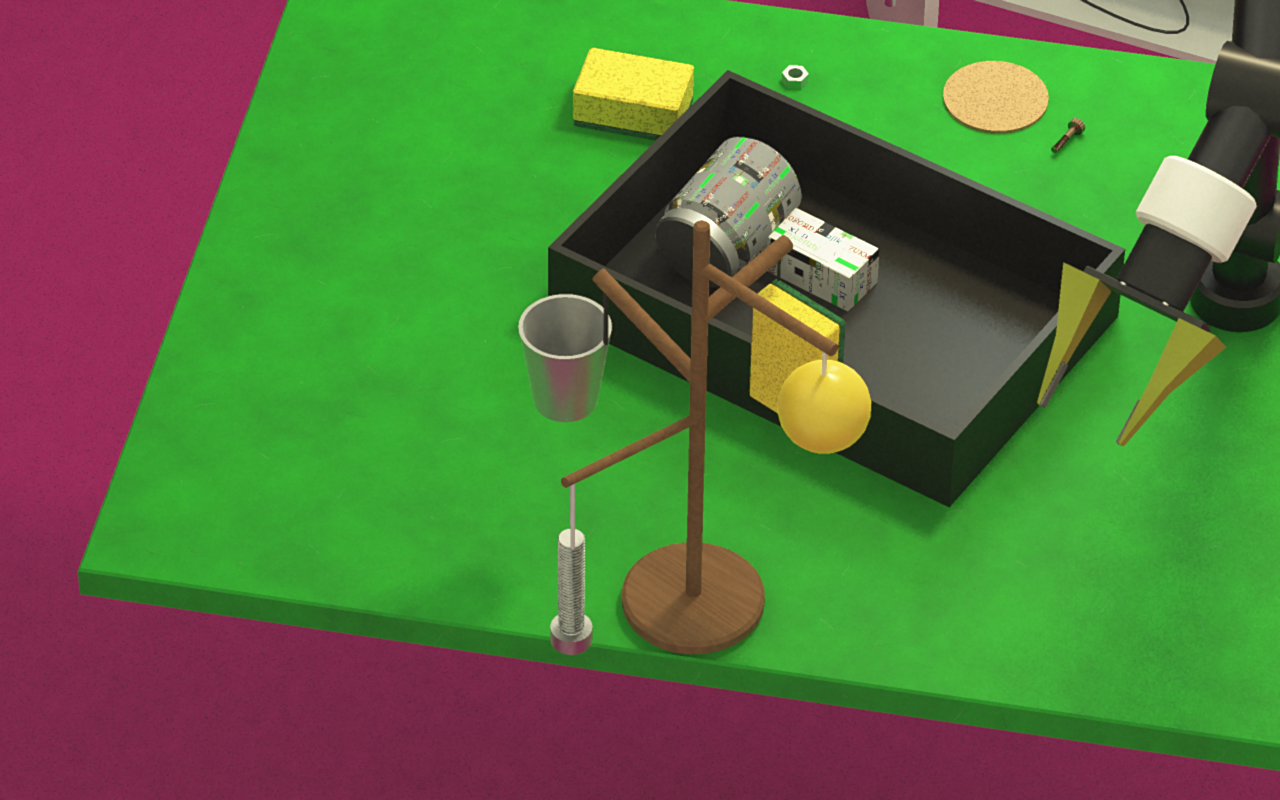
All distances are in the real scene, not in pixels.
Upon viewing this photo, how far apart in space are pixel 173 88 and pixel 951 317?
1.516 m

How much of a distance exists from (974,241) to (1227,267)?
213 millimetres

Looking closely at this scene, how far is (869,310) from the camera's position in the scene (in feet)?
13.501

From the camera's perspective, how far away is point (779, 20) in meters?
4.372

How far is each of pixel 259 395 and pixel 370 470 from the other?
12.3cm

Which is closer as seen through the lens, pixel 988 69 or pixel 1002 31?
pixel 988 69

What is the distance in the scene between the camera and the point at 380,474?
13.070 feet

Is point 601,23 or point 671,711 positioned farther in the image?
point 671,711

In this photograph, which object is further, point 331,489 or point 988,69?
point 988,69

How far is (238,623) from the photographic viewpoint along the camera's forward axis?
4.861 metres

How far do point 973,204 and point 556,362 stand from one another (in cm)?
50.3

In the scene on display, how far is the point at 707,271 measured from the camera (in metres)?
3.630

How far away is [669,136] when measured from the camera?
415.4cm

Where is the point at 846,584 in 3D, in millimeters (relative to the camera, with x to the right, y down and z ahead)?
(158, 141, 3905)

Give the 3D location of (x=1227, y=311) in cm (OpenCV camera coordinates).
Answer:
(47.1, -7.1, 408.6)

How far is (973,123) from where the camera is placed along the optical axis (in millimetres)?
4275

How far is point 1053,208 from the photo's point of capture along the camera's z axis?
13.804 ft
